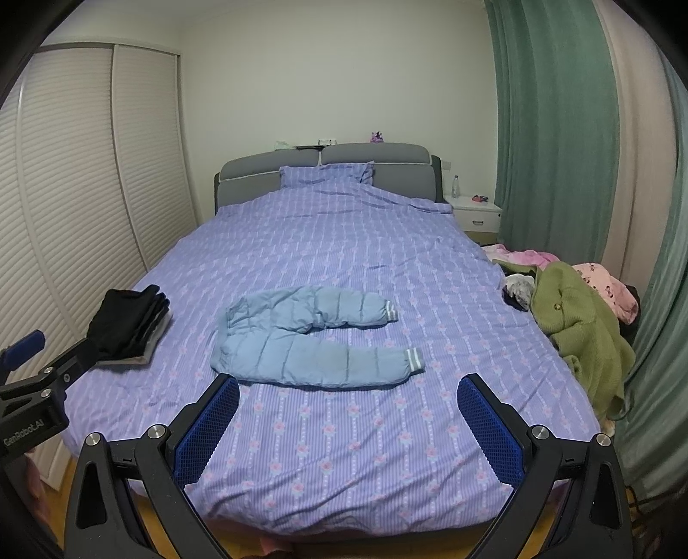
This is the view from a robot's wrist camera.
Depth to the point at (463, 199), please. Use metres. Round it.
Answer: 2.2 m
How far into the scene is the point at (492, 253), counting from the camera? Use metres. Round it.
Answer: 1.5 m
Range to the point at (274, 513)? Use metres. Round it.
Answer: 0.4 m
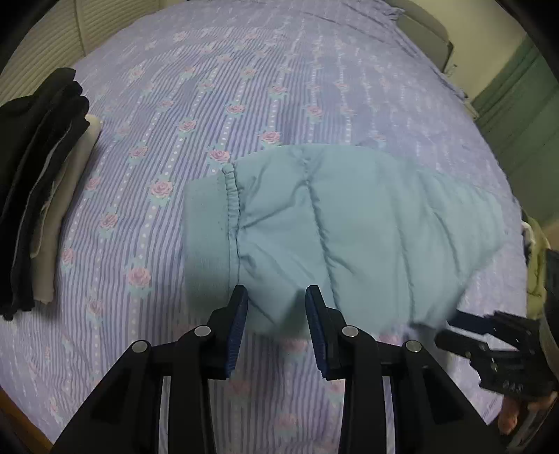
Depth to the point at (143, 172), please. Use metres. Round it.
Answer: 0.2 m
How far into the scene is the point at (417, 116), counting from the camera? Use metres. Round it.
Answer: 0.3 m
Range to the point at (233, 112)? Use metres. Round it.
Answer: 0.2 m
